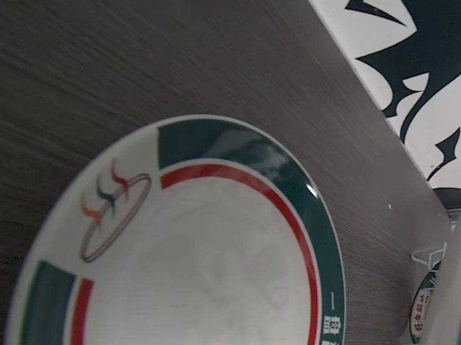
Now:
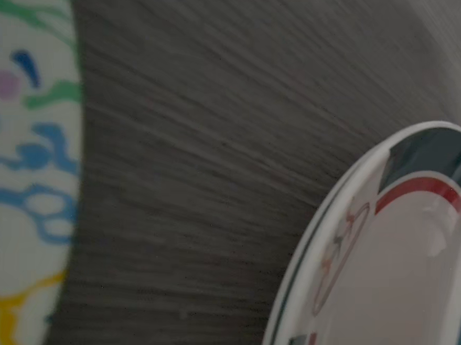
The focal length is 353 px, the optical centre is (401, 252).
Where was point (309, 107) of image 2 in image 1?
[94, 100]
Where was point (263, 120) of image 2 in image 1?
[37, 104]
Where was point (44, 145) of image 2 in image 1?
out of view
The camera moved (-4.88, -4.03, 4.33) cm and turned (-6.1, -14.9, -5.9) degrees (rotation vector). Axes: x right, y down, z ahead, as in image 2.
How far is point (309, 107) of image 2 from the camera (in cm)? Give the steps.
Same point in image 1: (94, 100)
Lens distortion: small, but non-square pixels can throw off triangulation
Depth by eye: about 12.8 cm
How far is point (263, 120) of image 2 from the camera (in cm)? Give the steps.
Same point in image 1: (37, 104)
Lens distortion: small, but non-square pixels can throw off triangulation
Depth by eye: about 11.3 cm
